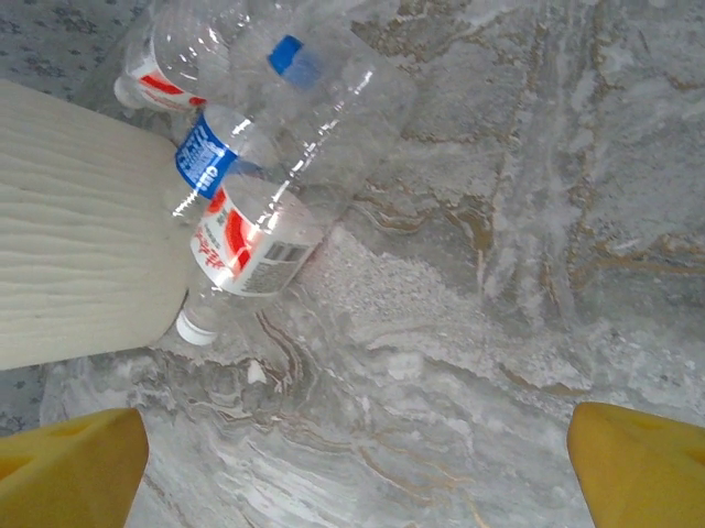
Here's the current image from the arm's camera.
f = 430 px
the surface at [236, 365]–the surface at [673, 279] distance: 11.3 inches
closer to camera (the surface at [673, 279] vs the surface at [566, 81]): the surface at [673, 279]
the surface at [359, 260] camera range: 10.4 inches
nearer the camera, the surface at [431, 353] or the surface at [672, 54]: the surface at [672, 54]
